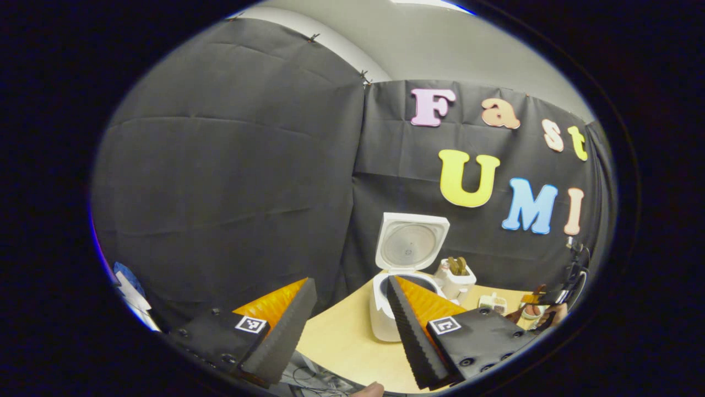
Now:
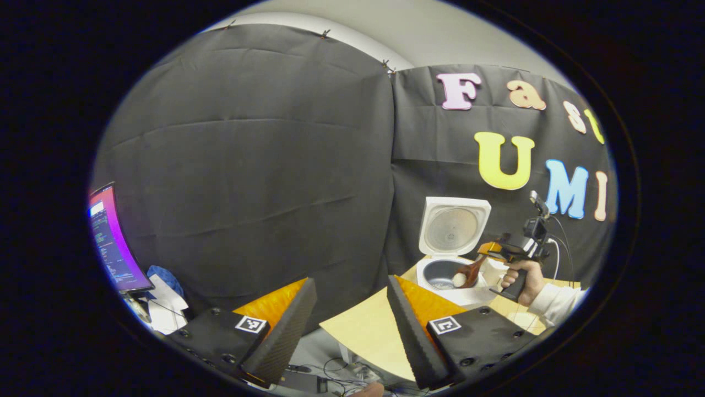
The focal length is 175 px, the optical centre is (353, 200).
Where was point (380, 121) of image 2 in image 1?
[346, 132]
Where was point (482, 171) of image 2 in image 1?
[443, 188]
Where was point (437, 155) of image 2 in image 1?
[399, 171]
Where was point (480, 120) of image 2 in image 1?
[446, 137]
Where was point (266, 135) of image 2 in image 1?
[229, 138]
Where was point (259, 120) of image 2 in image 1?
[226, 121]
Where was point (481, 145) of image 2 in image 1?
[444, 163]
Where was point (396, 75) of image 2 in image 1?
[371, 87]
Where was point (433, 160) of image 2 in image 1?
[395, 174]
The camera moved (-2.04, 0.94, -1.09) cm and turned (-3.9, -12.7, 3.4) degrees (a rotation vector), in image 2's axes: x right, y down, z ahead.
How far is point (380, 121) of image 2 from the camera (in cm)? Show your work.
Same point in image 1: (346, 132)
Lens distortion: too large to triangulate
Depth ~ 101.1 cm
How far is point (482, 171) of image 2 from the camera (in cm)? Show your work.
Same point in image 1: (443, 188)
Lens distortion: too large to triangulate
Depth ~ 77.0 cm
